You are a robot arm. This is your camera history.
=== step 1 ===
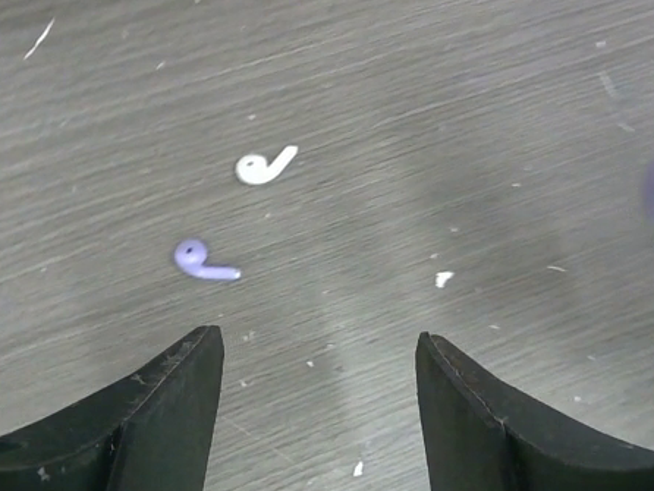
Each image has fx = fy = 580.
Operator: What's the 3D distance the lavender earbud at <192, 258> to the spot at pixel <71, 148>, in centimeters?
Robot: Somewhere around 8.4 cm.
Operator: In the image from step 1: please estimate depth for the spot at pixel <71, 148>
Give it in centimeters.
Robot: 28.7 cm, roughly.
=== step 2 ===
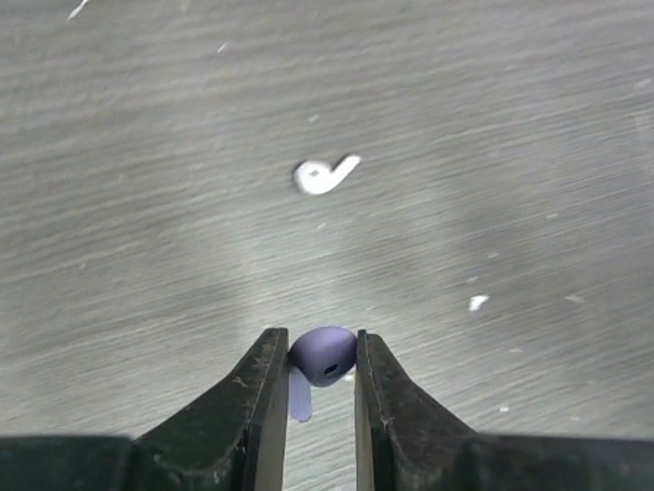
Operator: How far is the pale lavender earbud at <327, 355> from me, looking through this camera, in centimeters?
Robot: Estimated at 13.6 cm.
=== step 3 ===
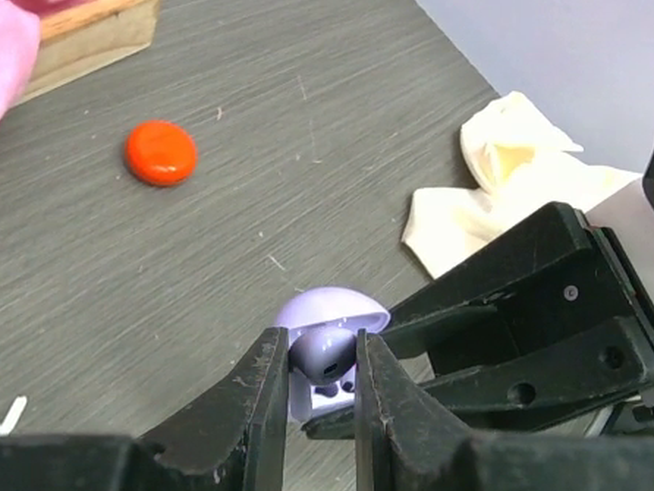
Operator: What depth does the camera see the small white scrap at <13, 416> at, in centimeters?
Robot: 29.9 cm from the camera.
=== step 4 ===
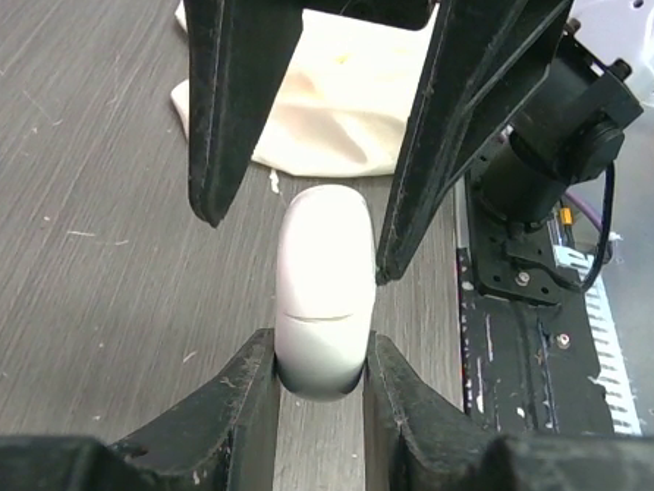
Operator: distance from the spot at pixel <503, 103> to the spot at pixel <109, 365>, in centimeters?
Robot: That's roughly 26.0 cm.
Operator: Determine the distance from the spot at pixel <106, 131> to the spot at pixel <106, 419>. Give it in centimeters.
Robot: Roughly 23.3 cm.
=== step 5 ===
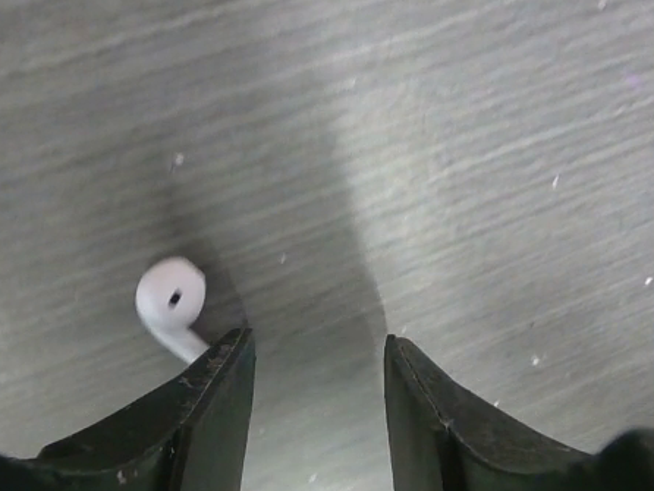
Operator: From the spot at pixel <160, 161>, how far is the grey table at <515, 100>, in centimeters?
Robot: Straight line: 9.2 cm.
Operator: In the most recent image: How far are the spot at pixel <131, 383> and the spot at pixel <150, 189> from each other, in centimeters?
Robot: Just about 5.0 cm.
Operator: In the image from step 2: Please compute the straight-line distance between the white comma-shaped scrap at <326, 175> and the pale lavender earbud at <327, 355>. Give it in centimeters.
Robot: Around 15.3 cm.
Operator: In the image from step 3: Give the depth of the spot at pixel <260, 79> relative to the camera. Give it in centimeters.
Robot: Roughly 50.8 cm.
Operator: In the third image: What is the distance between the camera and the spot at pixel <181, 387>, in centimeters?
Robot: Depth: 34.9 cm.
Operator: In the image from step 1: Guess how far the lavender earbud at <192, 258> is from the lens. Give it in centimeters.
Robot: 27.8 cm, roughly.
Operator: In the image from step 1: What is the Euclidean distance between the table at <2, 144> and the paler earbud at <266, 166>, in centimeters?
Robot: That's roughly 13.0 cm.
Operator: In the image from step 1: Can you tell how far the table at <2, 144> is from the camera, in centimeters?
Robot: Depth: 28.3 cm.
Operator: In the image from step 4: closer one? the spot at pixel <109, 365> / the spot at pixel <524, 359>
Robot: Closer: the spot at pixel <109, 365>
